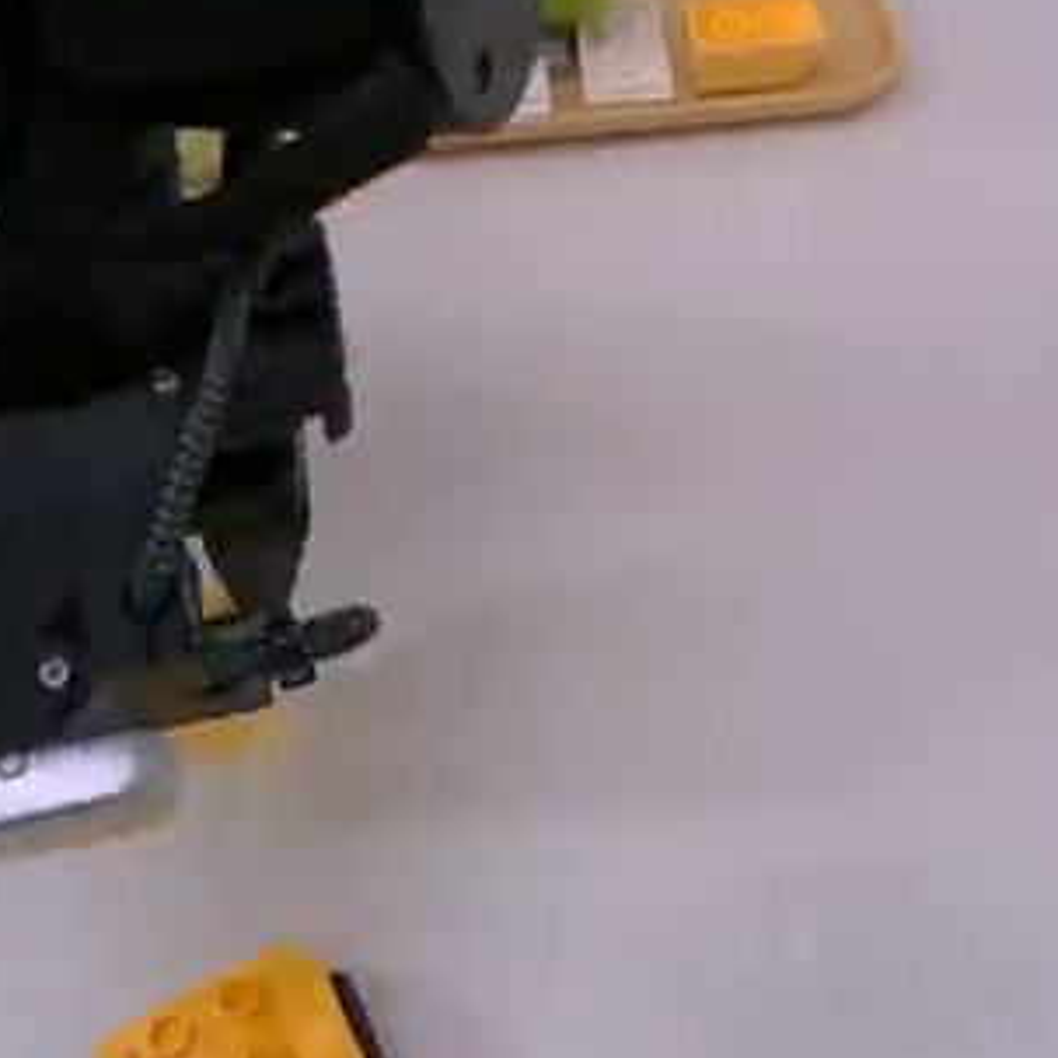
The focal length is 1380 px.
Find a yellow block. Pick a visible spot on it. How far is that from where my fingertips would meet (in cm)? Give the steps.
Where the fingertips would meet: at (552, 919), depth ~ 9.5 cm
Yellow block: at (759, 43), depth ~ 49.6 cm
Forward = object depth - fingertip depth = 49.6 - 9.5 = 40.1 cm
Right of the fingertips ~ 7.8 cm
Down from the fingertips ~ -17.0 cm
Straight-line distance = sqrt(forward**2 + right**2 + down**2) = sqrt(40.1**2 + 7.8**2 + (-17.0)**2) = 44.2 cm
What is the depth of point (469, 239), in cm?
47.4
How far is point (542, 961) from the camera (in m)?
0.321
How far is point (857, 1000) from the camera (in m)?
0.312
